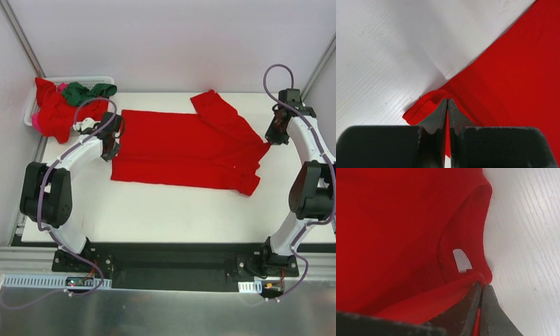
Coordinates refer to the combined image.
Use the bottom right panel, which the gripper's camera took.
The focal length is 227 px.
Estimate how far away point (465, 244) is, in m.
0.278
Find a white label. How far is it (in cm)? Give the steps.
Pixel: (461, 259)
Edges: (458, 248), (466, 271)
Span in pixels = √((466 − 458)² + (271 − 248)²) = 24 px
True span ≈ 3.0 cm
Depth = focal length × true span ÷ span in pixels = 227 × 3.0 ÷ 24 = 28.4 cm
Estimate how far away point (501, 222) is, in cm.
27.9
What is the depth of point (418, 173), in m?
0.267
